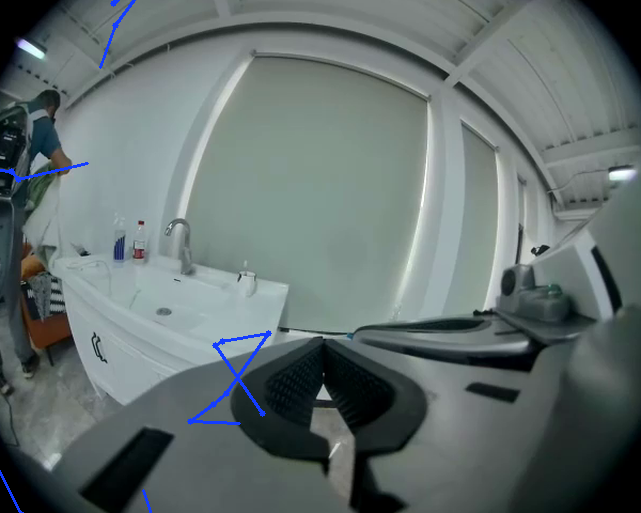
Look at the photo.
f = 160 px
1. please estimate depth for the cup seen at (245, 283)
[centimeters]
61.6
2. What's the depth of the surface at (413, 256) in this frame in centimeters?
105.5
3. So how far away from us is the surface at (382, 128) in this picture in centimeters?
96.7
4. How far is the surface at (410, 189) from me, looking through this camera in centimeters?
102.4
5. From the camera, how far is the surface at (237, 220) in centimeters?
87.2
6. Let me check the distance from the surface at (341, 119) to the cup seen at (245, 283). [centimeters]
119.8
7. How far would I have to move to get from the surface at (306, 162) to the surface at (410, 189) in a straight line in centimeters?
75.1
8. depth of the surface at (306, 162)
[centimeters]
91.0
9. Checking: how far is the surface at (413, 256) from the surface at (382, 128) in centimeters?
97.5
